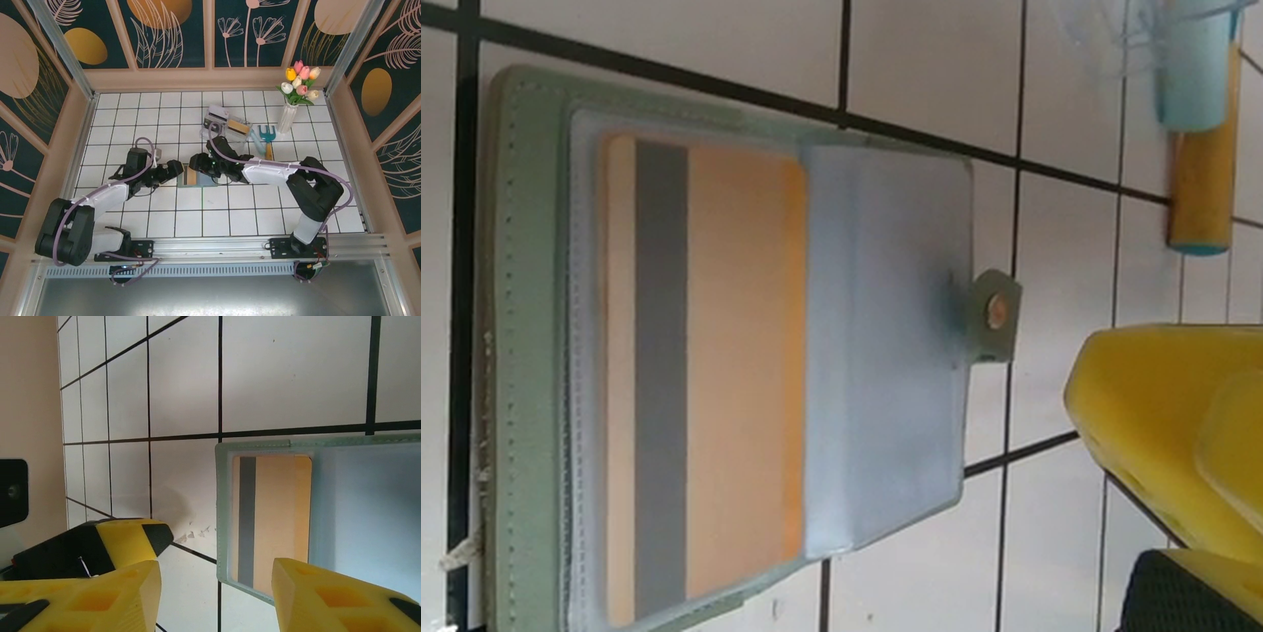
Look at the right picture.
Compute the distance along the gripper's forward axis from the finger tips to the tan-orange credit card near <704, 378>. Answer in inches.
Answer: 2.5 inches.
